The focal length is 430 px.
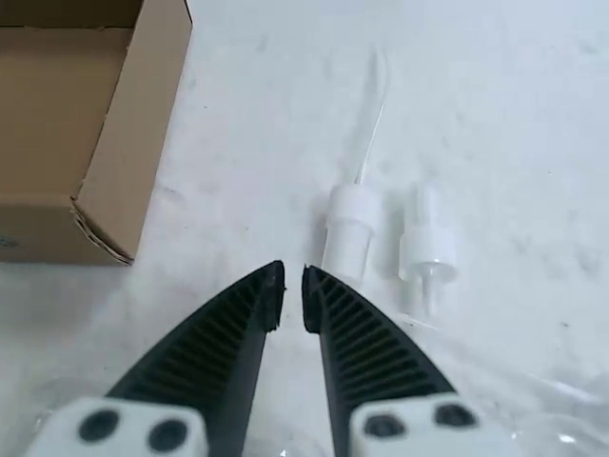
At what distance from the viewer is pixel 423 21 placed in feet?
0.904

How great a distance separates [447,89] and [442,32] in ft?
0.165

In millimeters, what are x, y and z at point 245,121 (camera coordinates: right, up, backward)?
(-36, 58, -233)

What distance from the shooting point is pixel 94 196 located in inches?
5.96

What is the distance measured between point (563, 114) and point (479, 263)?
0.110 m

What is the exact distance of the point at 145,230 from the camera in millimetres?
199

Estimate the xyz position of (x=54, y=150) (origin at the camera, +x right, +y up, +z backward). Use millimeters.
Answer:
(-132, 40, -221)

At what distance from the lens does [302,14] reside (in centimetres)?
27.8

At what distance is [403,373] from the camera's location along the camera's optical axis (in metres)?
0.091

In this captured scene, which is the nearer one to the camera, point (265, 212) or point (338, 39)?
point (265, 212)

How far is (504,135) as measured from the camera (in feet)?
0.752

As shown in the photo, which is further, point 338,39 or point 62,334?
point 338,39

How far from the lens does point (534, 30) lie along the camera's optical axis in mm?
273

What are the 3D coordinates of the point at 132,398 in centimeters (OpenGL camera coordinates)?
(-3.3, -3.1, -8.0)

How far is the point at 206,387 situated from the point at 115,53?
23.7 centimetres

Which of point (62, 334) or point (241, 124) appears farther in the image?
point (241, 124)

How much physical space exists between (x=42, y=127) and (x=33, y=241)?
0.094 metres

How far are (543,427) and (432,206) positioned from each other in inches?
3.81

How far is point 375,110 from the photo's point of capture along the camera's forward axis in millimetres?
238

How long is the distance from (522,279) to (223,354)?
0.482 feet

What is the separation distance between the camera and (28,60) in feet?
0.826
